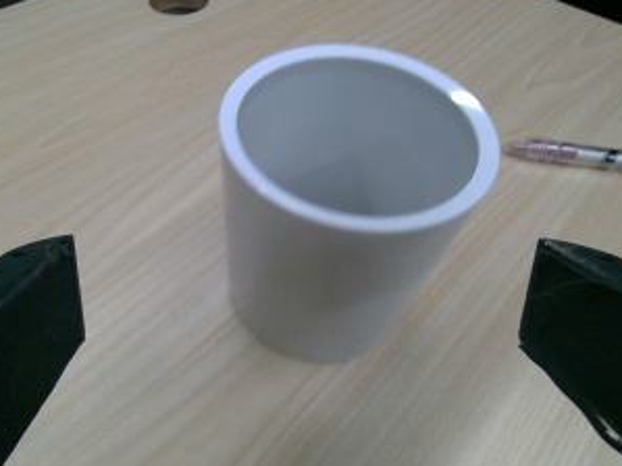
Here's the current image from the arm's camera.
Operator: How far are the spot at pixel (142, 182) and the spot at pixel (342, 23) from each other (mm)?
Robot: about 220 millimeters
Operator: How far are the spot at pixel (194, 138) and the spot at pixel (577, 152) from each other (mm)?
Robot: about 230 millimeters
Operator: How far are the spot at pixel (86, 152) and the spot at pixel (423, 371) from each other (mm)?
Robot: about 213 millimeters
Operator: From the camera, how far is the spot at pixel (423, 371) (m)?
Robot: about 0.197 meters
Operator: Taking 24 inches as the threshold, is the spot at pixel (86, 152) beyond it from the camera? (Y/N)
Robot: N
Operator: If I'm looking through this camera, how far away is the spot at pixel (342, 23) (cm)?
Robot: about 36.5 centimeters
